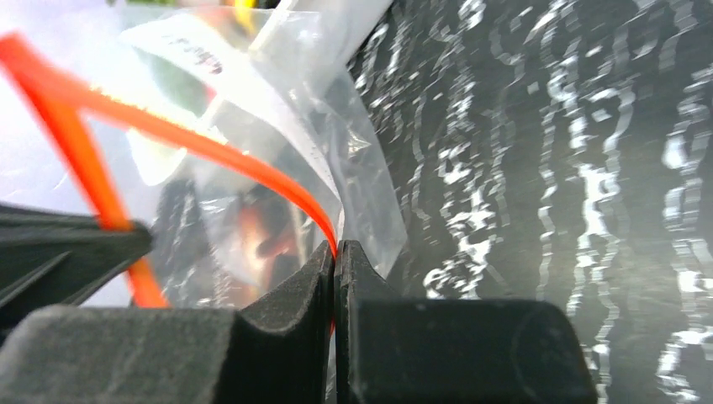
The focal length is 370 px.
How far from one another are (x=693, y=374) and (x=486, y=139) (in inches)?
9.70

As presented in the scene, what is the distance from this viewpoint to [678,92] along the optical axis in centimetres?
29.9

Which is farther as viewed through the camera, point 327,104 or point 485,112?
point 327,104

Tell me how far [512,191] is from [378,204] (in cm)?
14.7

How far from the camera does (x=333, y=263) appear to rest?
0.440 feet

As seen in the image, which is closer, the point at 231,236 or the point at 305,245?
the point at 305,245

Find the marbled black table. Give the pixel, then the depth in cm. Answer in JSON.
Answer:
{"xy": [546, 168], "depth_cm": 33.9}

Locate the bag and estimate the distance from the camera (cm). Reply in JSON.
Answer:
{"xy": [357, 177], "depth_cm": 45.2}

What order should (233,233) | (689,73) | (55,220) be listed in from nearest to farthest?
1. (55,220)
2. (689,73)
3. (233,233)

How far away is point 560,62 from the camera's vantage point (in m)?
0.358

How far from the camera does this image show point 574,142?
33.2 cm

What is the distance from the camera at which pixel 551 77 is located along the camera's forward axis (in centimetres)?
35.8

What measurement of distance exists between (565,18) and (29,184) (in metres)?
0.780

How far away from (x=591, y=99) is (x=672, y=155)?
0.265 feet

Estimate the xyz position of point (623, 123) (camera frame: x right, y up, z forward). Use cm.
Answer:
(23.2, 7.2, 31.4)

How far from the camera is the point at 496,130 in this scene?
375 mm

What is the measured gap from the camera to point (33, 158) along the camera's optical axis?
0.577 metres

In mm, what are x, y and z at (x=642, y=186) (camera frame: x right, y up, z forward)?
(234, 16, 296)

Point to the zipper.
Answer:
[210, 143]

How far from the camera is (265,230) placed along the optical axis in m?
0.503
